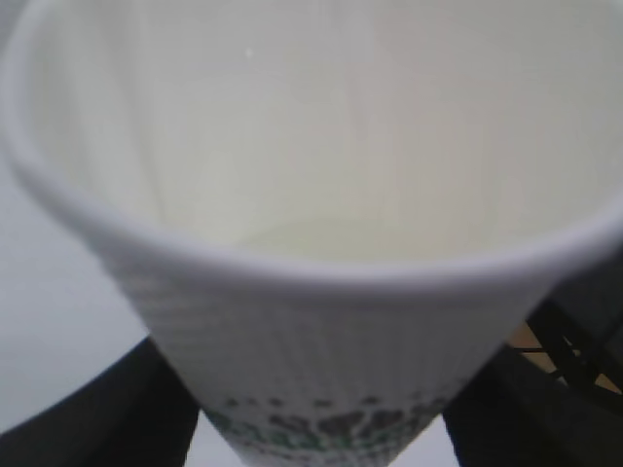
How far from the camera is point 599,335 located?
13.35 inches

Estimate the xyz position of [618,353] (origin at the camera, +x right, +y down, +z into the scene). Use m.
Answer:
(0.210, 0.093, 0.331)

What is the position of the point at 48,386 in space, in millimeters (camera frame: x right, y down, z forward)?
(-187, 120, 343)

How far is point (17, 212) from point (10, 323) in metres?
0.156

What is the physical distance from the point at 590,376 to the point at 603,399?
1.7cm

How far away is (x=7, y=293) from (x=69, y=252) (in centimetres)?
6.0

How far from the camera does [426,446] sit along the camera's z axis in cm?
30.5

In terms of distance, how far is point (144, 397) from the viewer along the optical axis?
0.080 m

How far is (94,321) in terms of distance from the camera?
15.26 inches

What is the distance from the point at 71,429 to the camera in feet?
0.228

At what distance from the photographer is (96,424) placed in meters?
0.071

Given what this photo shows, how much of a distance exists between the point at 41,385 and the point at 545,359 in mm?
374

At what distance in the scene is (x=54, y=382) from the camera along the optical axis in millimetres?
346

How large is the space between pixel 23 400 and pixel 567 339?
39.4 centimetres

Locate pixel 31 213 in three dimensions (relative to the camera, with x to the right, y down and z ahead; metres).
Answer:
(-0.288, -0.004, 0.497)

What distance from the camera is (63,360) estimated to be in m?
0.360

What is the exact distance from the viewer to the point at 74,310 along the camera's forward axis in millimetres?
396
